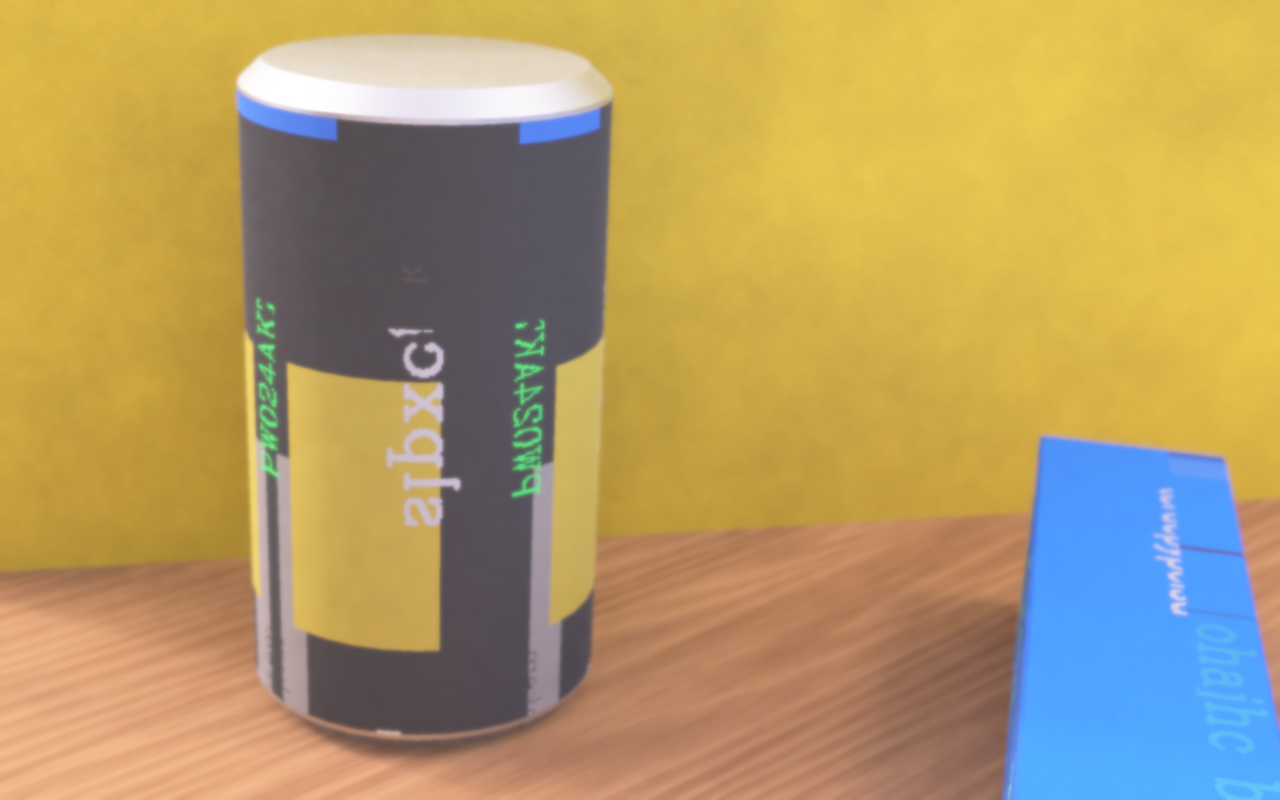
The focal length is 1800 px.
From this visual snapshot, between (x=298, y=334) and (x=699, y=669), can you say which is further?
(x=699, y=669)

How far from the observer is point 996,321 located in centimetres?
43.2

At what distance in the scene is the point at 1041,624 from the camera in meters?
0.301

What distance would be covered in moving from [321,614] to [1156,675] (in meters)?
0.144

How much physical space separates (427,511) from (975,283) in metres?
0.169

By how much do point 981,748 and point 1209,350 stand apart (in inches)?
6.01

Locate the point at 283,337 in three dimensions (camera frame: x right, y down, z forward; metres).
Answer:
(-0.062, -0.011, 0.311)

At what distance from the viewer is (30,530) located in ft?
1.293

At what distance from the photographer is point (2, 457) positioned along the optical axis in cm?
38.7

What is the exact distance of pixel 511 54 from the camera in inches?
12.97

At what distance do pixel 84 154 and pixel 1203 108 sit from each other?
0.832ft

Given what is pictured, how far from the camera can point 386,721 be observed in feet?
1.074

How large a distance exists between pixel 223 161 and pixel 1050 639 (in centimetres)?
19.6

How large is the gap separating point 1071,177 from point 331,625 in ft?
0.681

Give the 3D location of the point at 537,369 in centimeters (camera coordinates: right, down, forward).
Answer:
(-1.8, -0.5, 31.3)

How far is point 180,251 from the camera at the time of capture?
1.250ft

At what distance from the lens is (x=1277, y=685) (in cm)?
37.1

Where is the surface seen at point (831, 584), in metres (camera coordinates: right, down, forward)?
(0.043, 0.042, 0.408)

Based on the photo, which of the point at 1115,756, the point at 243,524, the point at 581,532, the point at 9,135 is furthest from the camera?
the point at 243,524

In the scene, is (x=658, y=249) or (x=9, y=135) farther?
(x=658, y=249)

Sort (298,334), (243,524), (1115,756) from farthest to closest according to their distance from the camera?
(243,524) > (298,334) > (1115,756)

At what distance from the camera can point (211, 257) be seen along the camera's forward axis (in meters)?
0.383
